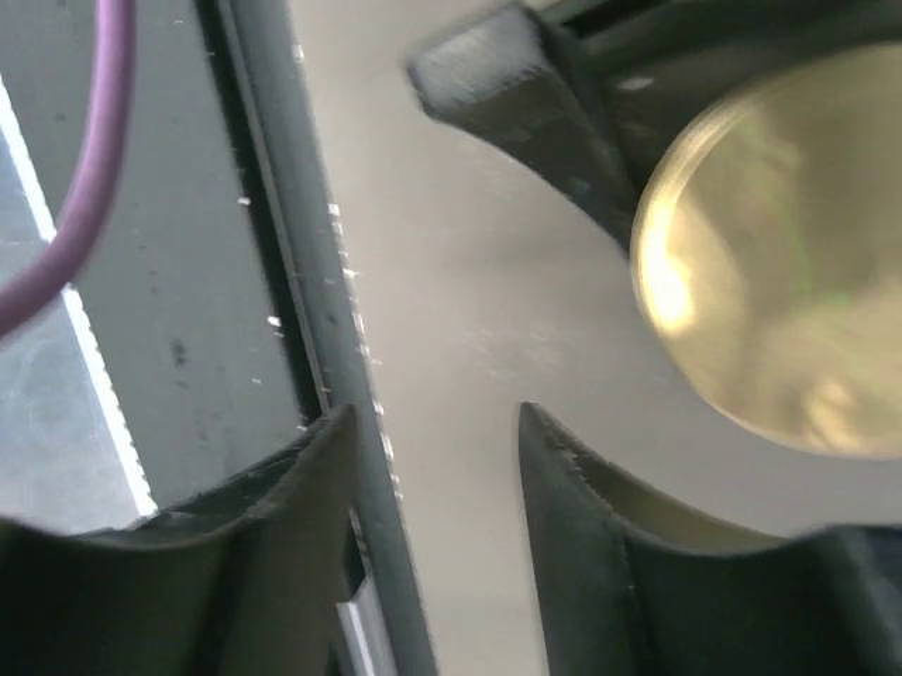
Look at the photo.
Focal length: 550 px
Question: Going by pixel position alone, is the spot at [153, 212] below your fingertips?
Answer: No.

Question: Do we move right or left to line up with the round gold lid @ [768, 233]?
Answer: Pretty sure it's right.

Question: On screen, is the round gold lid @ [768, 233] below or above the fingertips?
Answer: In the shot, the round gold lid @ [768, 233] is above the fingertips.

